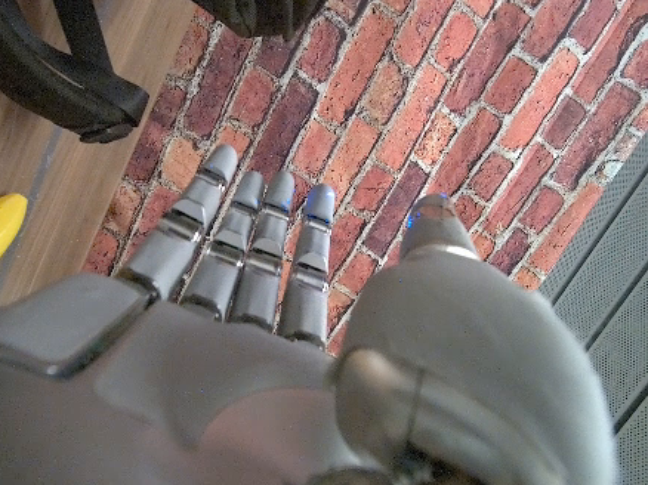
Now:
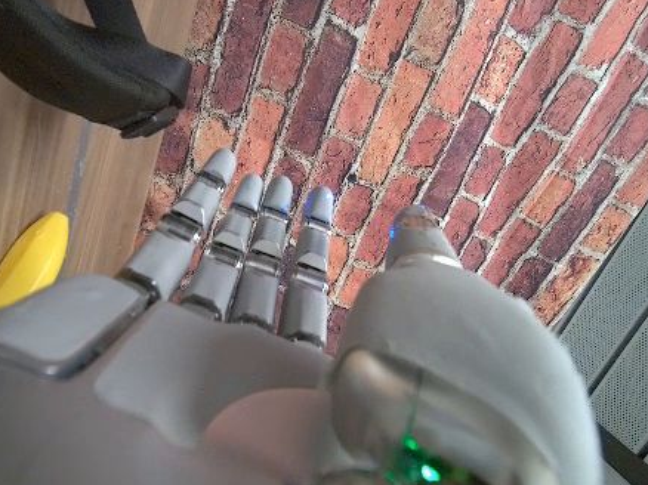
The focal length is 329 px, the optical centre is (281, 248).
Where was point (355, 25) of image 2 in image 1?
[318, 81]
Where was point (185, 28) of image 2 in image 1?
[168, 58]
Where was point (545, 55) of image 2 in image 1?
[472, 133]
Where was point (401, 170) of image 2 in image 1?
[348, 210]
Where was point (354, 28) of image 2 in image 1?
[317, 84]
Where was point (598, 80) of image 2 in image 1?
[514, 161]
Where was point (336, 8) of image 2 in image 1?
[303, 64]
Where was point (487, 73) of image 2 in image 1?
[425, 139]
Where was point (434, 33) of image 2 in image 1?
[382, 99]
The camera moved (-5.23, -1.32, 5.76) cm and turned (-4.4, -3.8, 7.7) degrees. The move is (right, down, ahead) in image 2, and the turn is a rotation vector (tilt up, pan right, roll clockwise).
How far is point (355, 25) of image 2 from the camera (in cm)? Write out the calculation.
Match in image 1: (318, 81)
Lens distortion: small, but non-square pixels can throw off triangulation
Estimated depth: about 51.7 cm
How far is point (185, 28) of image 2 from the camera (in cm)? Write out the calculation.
Match in image 1: (168, 58)
Lens distortion: small, but non-square pixels can throw off triangulation
Estimated depth: about 47.2 cm
